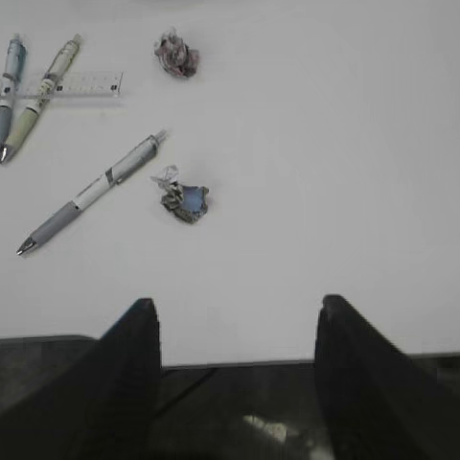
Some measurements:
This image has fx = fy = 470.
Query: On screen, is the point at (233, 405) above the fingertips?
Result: No.
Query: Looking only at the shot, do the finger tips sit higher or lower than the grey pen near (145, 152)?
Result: Lower.
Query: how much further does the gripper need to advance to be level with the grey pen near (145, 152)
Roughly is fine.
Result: Roughly 27 centimetres.
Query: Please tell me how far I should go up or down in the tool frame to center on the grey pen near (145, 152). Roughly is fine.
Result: Down by 4 centimetres.
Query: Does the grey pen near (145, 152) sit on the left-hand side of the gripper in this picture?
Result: Yes.
